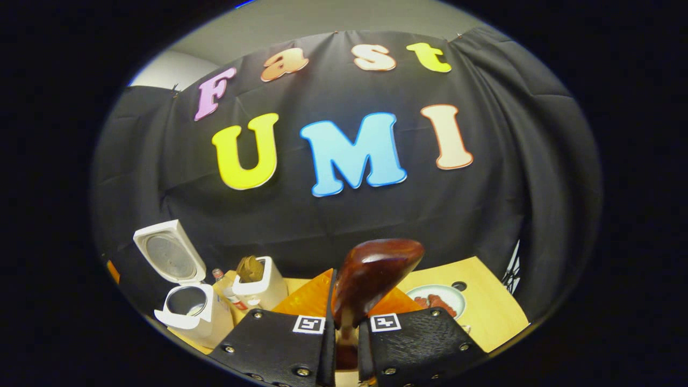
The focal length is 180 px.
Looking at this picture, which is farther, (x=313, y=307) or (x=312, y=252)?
(x=312, y=252)

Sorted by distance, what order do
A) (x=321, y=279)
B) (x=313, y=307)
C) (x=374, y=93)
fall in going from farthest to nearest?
(x=374, y=93) > (x=321, y=279) > (x=313, y=307)

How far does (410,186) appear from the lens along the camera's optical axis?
0.599 metres

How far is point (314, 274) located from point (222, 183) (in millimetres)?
587

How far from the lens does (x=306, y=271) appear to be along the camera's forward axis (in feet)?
2.131

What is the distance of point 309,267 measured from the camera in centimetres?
64.7

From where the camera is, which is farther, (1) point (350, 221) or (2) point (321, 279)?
(1) point (350, 221)

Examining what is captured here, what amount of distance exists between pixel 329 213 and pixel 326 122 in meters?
0.376

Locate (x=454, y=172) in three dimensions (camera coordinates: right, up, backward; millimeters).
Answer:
(432, 112, -582)

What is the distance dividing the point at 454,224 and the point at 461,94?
700mm

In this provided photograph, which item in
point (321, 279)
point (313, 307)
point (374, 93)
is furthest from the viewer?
point (374, 93)

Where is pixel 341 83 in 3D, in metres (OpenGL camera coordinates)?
(-0.015, 0.518, -0.549)

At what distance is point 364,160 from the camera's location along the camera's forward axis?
1.940ft

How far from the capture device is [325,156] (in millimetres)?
589

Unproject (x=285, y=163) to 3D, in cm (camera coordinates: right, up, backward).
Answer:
(-22.0, 14.1, -59.3)

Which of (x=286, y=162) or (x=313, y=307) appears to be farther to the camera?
(x=286, y=162)

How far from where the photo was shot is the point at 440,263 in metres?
0.627

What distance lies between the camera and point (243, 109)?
559mm

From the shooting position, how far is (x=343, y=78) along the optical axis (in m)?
0.546

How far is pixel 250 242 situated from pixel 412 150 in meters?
0.776

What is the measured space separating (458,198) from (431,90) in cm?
54.8

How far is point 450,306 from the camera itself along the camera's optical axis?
1.032 feet

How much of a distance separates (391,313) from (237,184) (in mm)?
705
